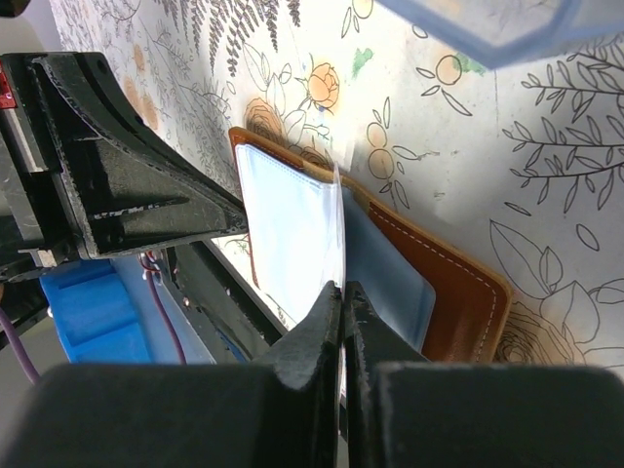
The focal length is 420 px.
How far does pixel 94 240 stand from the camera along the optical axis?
0.226 meters

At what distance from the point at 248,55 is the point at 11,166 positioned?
0.119 metres

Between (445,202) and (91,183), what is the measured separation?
18.2 centimetres

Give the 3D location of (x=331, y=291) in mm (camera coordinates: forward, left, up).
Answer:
(137, -7, -19)

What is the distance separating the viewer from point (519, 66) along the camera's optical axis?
98 mm

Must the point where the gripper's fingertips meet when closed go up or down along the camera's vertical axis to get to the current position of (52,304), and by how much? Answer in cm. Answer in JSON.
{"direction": "down", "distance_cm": 9.7}

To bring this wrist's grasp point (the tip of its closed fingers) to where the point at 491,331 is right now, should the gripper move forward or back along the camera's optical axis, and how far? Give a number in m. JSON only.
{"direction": "back", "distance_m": 0.026}

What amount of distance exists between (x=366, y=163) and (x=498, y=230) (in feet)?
0.183

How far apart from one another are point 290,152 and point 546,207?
114 mm

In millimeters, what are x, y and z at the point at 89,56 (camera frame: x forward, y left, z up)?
(223, 112, 90)

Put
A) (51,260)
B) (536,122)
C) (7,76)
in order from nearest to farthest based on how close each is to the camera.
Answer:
(536,122) < (7,76) < (51,260)

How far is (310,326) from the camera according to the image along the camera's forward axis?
104 mm

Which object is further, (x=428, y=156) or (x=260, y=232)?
(x=260, y=232)

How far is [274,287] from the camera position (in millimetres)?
235

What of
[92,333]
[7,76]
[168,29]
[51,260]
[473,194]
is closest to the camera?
[473,194]

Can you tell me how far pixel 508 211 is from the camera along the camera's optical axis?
0.113 metres

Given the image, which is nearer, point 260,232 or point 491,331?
point 491,331

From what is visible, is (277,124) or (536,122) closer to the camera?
(536,122)

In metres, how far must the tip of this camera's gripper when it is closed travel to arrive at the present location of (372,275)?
0.012

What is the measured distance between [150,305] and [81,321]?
16.0 cm

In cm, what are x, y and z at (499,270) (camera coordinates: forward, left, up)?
(12.1, -5.6, -1.1)

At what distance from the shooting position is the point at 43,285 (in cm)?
76.1

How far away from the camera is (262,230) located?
22.1 centimetres

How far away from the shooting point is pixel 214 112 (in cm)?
24.7

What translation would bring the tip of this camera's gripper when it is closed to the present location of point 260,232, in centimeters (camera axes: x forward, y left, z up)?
(7.4, 3.8, 2.1)

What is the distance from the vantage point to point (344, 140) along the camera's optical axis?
0.526 feet
